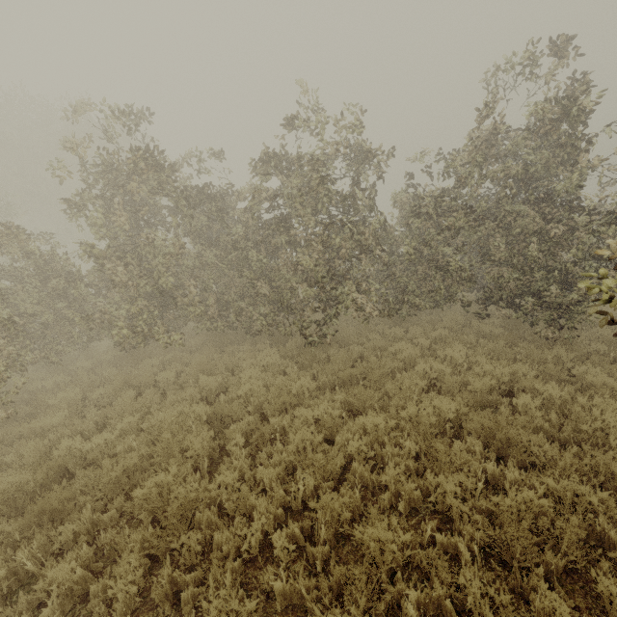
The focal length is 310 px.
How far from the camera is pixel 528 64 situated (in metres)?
7.47

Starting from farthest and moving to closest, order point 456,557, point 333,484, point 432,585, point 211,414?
point 211,414 → point 333,484 → point 456,557 → point 432,585

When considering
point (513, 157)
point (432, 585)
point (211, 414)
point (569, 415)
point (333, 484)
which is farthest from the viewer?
point (513, 157)

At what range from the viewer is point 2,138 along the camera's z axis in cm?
2403

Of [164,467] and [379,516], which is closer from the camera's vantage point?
[379,516]

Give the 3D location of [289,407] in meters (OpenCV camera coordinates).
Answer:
(-0.40, 2.10, 6.54)

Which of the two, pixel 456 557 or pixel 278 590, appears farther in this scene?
pixel 456 557

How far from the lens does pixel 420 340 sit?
9.04m

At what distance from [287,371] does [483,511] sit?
5174mm

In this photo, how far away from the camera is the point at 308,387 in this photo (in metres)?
7.38

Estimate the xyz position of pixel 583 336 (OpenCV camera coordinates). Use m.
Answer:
(7.40, 0.76, 8.30)

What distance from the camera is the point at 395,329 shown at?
977 centimetres

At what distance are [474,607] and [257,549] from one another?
2.54 metres

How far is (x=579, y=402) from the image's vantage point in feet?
18.0

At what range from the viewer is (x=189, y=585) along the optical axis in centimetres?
374

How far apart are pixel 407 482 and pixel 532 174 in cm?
808

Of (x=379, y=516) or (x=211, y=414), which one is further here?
(x=211, y=414)

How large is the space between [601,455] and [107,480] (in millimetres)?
7436

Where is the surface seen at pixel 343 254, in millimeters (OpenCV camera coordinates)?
(960, -1486, 8414)

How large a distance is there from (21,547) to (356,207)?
359 inches

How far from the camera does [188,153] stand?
407 inches

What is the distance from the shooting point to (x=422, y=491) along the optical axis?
4574mm

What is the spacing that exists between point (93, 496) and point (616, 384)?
958 cm
